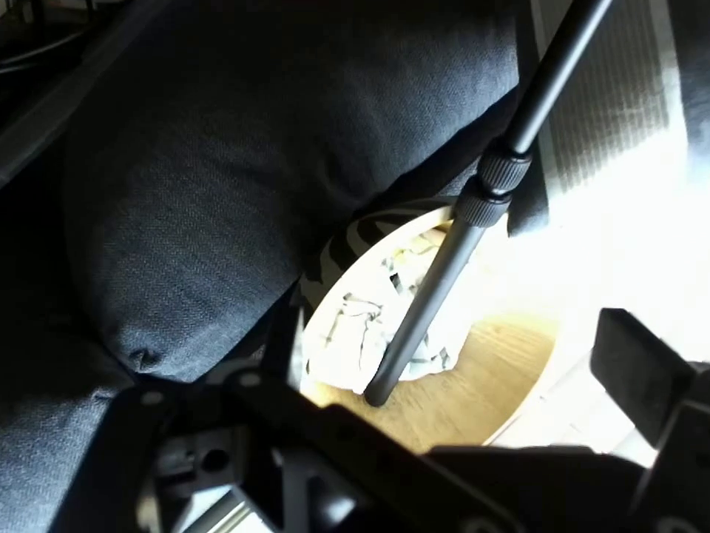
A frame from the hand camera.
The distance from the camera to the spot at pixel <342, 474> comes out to 82 millimeters.
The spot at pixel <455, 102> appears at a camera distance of 563 millimeters.
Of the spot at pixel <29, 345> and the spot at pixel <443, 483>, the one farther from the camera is the spot at pixel <29, 345>.
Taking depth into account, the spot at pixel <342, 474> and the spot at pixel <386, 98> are 488 millimeters apart.
